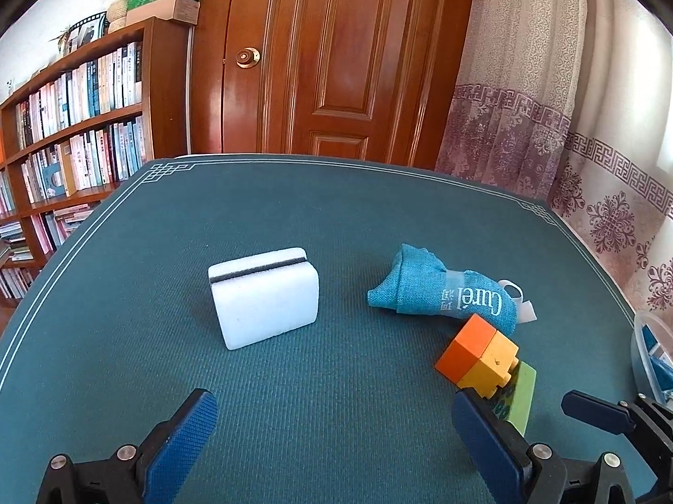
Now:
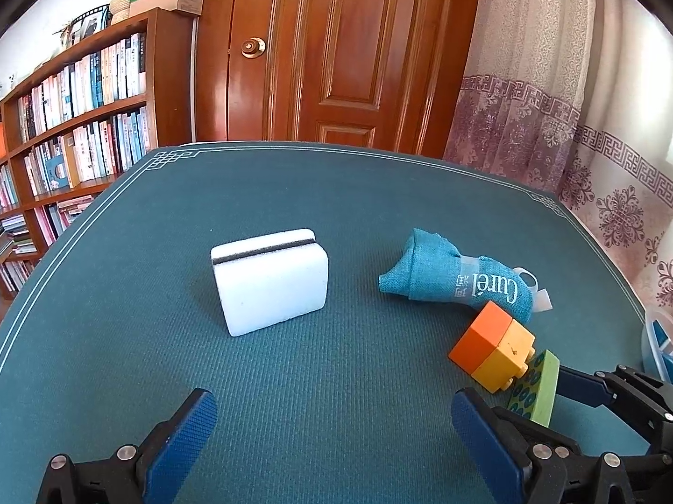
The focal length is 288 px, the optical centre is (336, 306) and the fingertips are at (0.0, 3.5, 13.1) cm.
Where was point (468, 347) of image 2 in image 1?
[453, 358]
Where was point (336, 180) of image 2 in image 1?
[328, 194]
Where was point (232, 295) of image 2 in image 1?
[229, 312]
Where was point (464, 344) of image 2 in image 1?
[448, 355]
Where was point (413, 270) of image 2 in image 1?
[400, 286]
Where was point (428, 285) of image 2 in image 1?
[415, 299]
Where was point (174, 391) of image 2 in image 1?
[174, 401]
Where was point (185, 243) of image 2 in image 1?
[181, 257]
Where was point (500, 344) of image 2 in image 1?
[484, 355]
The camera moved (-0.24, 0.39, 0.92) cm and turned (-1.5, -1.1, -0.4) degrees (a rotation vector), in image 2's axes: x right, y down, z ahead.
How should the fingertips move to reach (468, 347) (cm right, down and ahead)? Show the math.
Same point in image 1: (453, 358)
Lens distortion: small
With the camera's turn undone = (453, 358) rotated by (1.5, 1.1, 0.4) degrees = (459, 351)
Parallax in x = 459 − 468 = -9 px, too small to triangulate
Depth by eye ≈ 14.9 cm
Right of the camera ≈ 7.5 cm
Down from the camera ≈ 2.3 cm
Offset = (right, down, depth) − fingertips = (7.5, 2.3, 14.9) − (0.0, 3.5, 13.1) = (7.5, -1.2, 1.8) cm
Between the fingers? no
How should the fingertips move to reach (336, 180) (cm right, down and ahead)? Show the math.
Same point in image 1: (328, 194)
Lens distortion: small
With the camera's turn undone = (328, 194) rotated by (1.5, 1.1, 0.4) degrees = (334, 185)
Parallax in y = 185 − 180 = 5 px, too small to triangulate
Depth by eye ≈ 30.6 cm
Right of the camera ≈ 0.1 cm
Down from the camera ≈ -14.4 cm
Offset = (right, down, depth) − fingertips = (0.1, -14.4, 30.6) − (0.0, 3.5, 13.1) = (0.1, -17.9, 17.5) cm
Between the fingers? no
